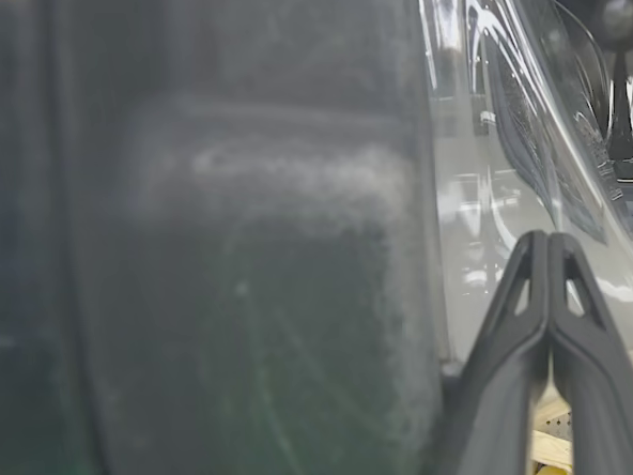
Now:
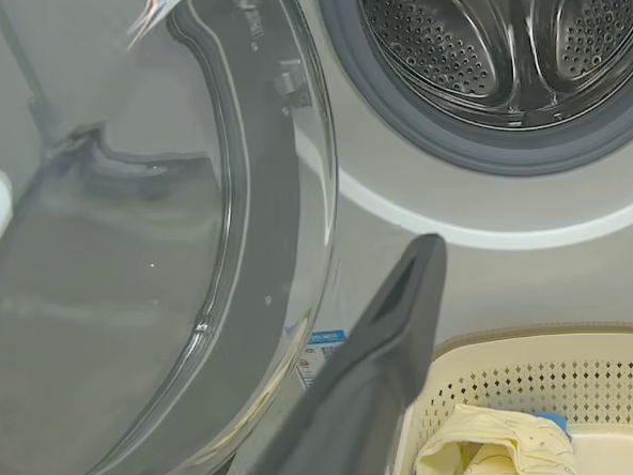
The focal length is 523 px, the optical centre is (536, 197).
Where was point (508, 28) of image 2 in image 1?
[610, 83]
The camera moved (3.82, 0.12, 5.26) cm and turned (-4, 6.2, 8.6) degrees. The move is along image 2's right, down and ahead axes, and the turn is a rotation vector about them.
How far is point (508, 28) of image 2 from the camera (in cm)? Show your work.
Match in image 1: (610, 83)
Lens distortion: small
Without the rotation = (610, 83) rotated by (4, -6.2, -8.6) degrees = (533, 40)
Disparity in x = 533 - 508 = 25 px
Pixels from centre = 533 - 536 = -3 px
Depth = (focal length * move right - pixels from centre * move ahead) / disparity = (523 * 3.82 - (-3) * 5.26) / 25 = (1997.86 - (-15.78)) / 25 = 2013.64 / 25 = 80.5 cm
